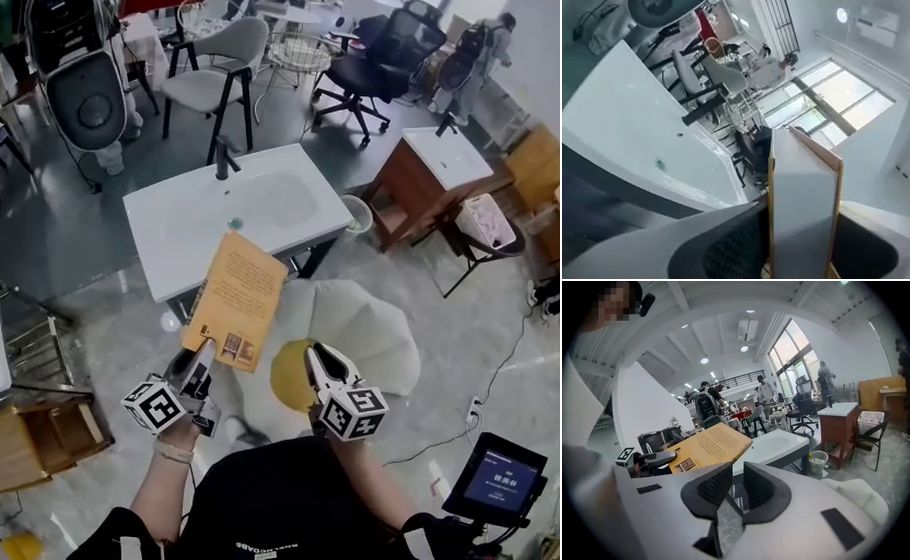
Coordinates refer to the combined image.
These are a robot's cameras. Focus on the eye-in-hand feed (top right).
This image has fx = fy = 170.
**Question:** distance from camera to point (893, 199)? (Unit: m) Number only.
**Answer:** 2.953

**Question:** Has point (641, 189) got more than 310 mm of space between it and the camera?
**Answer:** Yes

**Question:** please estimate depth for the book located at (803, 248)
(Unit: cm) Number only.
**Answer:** 9.1

